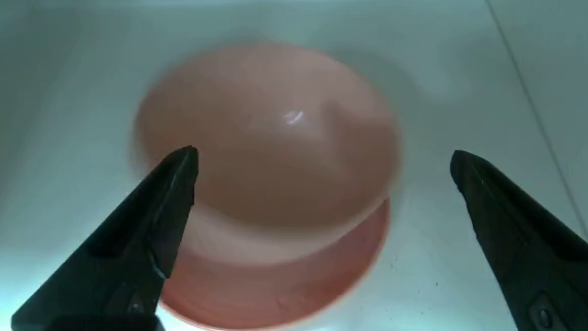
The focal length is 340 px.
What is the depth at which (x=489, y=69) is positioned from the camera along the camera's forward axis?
0.339 m

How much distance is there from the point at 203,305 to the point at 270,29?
348 millimetres

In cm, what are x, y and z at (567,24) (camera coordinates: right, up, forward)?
(20.7, 10.7, 24.6)

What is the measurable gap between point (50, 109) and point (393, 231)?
1.209ft

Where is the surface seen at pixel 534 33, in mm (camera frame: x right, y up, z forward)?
(221, 122, 300)

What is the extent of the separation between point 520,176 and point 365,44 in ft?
0.760

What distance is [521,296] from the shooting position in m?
0.081

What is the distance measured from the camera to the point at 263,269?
0.687 feet

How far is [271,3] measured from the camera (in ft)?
1.551

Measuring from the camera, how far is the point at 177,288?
0.206 m

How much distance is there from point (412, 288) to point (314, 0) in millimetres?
426

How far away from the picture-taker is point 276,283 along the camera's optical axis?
0.203m

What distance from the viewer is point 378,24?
0.426 metres

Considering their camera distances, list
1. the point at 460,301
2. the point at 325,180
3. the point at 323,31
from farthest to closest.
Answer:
the point at 323,31, the point at 325,180, the point at 460,301

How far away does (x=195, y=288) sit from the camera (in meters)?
0.204

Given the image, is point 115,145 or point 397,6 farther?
point 397,6

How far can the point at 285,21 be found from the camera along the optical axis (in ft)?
1.464

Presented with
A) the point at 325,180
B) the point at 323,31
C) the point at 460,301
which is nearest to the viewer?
the point at 460,301

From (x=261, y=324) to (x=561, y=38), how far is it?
30.2cm

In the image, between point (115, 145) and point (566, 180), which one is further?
point (115, 145)

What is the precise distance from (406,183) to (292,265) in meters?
0.109

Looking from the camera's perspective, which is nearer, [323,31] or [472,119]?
[472,119]

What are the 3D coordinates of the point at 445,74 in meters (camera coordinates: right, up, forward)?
(0.157, 0.094, 0.342)
